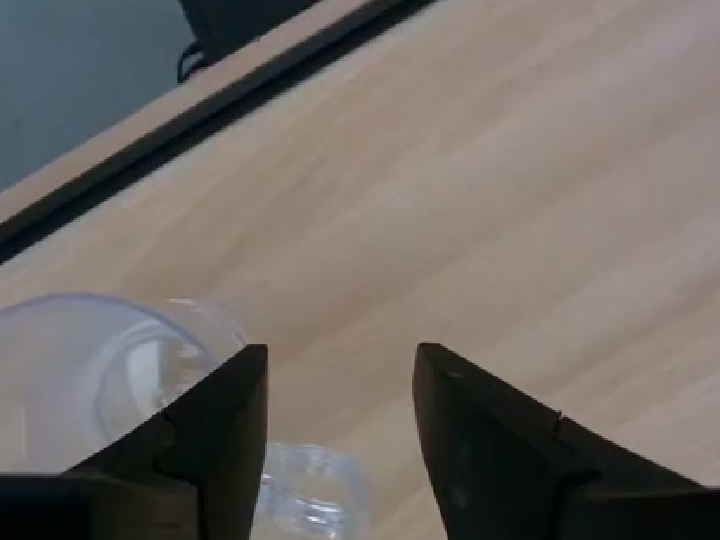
From the lens, the spot at pixel [642, 333] is about 20.1cm away.
Measured in 3D, the distance from the spot at pixel [99, 9] to the spot at pixel [457, 409] is 116.2cm.
The range from the camera to the spot at pixel [47, 350] is 17.9cm.
The distance from the spot at pixel [642, 333] to the spot at pixel [47, 350] is 20.2cm.
In this photo, of the spot at pixel [400, 134] and the spot at pixel [120, 26], the more distant one is the spot at pixel [120, 26].
From the lens, the spot at pixel [99, 9] is about 100.0cm away.
The direct distance between the spot at pixel [400, 134] and the spot at pixel [679, 326] works out to 11.5cm.
